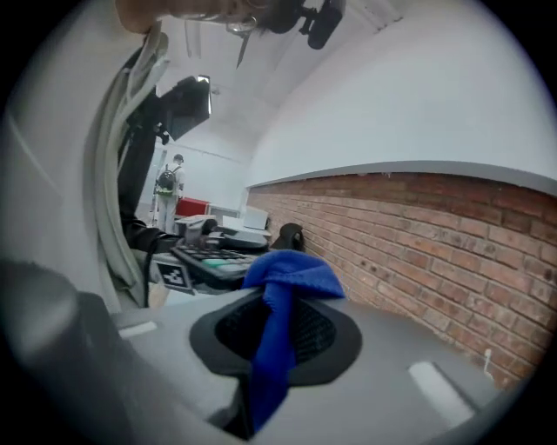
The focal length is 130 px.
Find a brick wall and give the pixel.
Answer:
(435,235)

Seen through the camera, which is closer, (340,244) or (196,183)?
(340,244)

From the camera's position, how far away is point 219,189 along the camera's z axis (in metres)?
3.479

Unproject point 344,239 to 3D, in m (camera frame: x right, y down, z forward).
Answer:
(0.390, 0.110, 0.735)

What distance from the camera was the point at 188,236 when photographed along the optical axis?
0.199 metres

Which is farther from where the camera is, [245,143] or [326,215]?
[245,143]

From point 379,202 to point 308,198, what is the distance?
63.1 centimetres

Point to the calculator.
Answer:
(213, 255)

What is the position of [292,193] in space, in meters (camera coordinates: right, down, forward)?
(0.152, -0.303, 1.415)

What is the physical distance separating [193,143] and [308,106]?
11.071 ft

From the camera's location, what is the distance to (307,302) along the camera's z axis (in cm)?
7.7

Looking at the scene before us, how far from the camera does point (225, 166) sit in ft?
11.252

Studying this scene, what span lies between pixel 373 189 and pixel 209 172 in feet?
12.543

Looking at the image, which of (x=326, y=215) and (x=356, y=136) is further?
(x=326, y=215)

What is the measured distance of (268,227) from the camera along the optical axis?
6.101 feet

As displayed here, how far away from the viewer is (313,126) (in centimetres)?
98.9

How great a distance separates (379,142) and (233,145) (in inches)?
152.03

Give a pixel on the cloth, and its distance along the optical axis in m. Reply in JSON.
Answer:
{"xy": [283, 288], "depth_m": 0.093}

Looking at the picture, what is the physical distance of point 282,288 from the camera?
0.093m

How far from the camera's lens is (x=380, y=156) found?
45.5 centimetres
